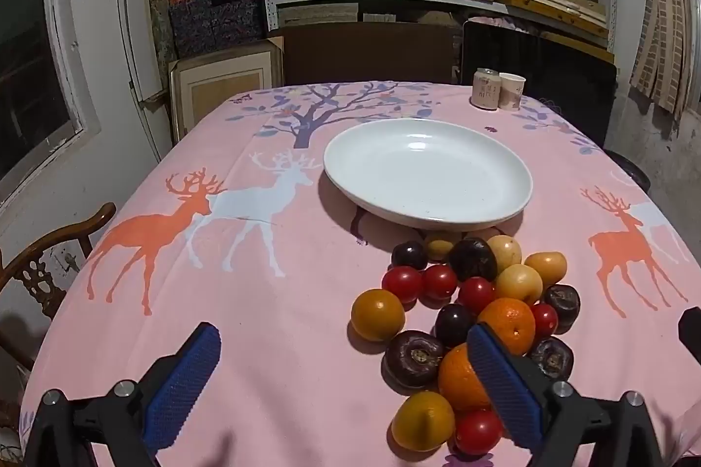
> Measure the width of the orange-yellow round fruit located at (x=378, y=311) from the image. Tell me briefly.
The orange-yellow round fruit located at (x=378, y=311) measures 0.037 meters across.
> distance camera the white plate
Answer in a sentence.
The distance from the camera to the white plate comes out to 0.369 meters.
